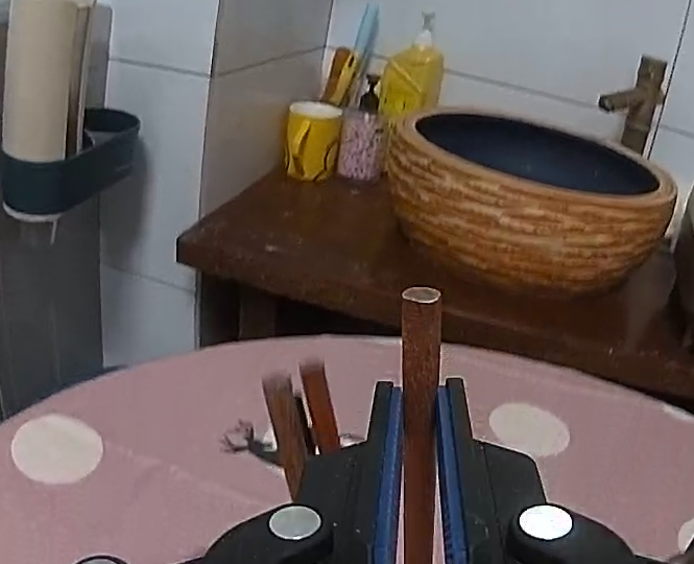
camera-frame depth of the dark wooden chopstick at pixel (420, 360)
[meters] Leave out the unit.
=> 0.120
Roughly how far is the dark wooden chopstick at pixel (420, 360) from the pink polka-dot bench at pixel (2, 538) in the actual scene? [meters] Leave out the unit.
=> 0.360
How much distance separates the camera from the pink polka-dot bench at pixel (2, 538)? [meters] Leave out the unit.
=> 0.345
